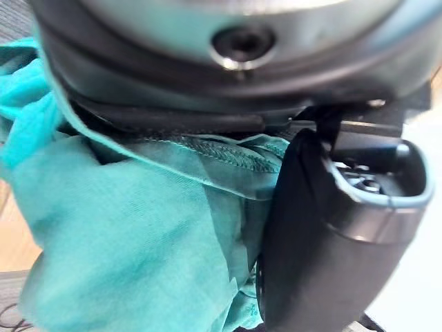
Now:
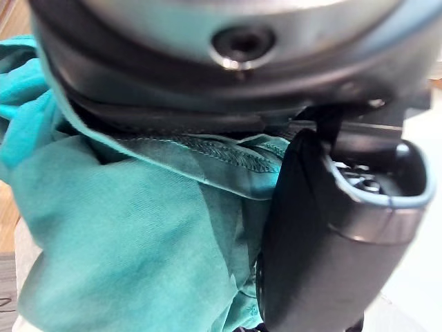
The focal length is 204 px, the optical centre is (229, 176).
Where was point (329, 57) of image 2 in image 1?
on the gripper
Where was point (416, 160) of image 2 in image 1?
on the gripper
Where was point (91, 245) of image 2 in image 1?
moved
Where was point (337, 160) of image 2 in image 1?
on the gripper
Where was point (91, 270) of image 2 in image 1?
moved
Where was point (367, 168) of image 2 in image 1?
on the gripper
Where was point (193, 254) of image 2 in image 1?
moved
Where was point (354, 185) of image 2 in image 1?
on the gripper
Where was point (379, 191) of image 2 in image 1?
on the gripper
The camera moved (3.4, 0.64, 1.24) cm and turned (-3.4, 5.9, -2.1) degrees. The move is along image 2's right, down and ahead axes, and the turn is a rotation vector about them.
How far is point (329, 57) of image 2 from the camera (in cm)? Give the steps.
In image 1: it moves with the camera, so can't triangulate
Depth by eye ≈ 4.2 cm
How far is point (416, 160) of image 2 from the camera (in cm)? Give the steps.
In image 1: it moves with the camera, so can't triangulate
Depth by eye ≈ 5.0 cm
